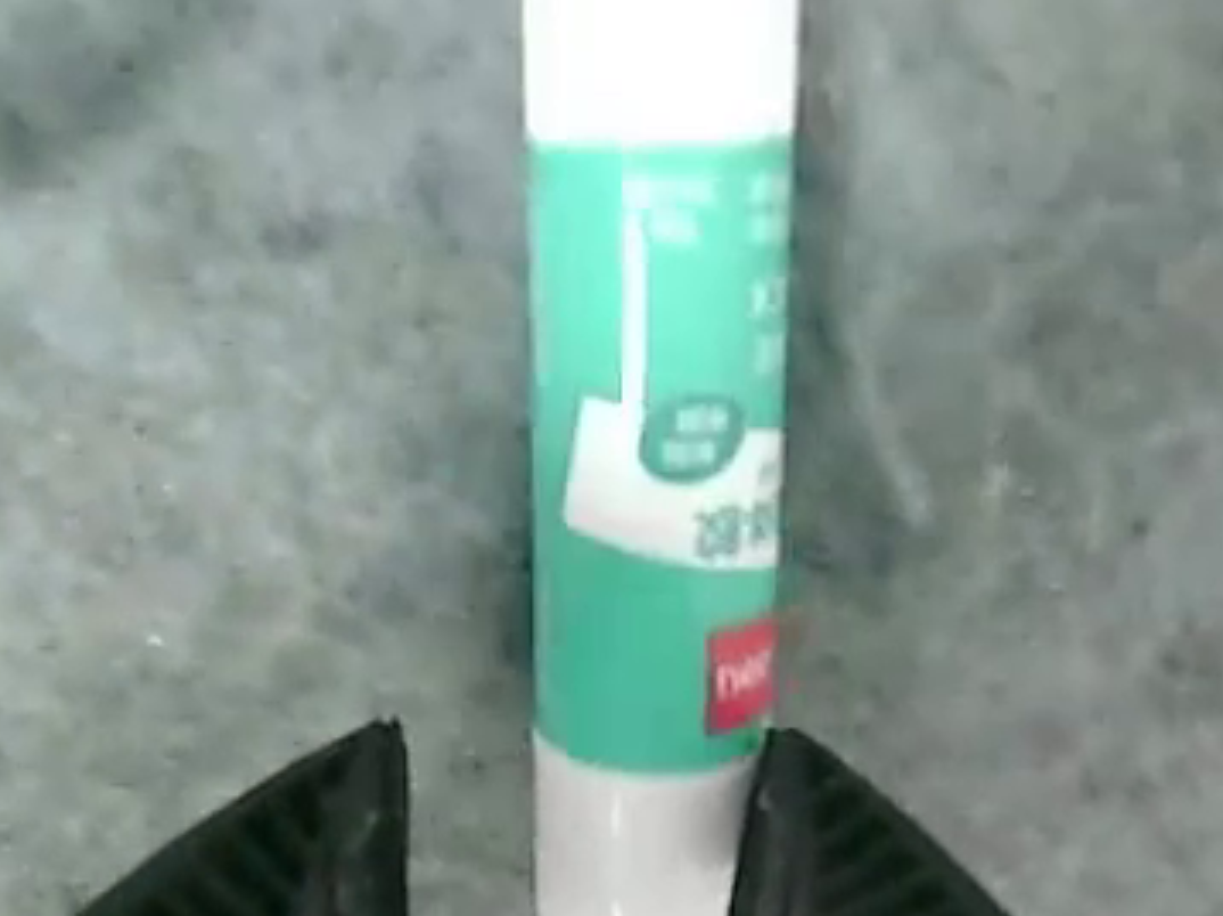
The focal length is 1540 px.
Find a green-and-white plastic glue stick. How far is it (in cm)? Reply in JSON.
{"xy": [667, 401], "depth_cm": 11.9}
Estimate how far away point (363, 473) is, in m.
0.14
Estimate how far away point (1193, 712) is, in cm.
14.7
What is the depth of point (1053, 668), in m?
0.14
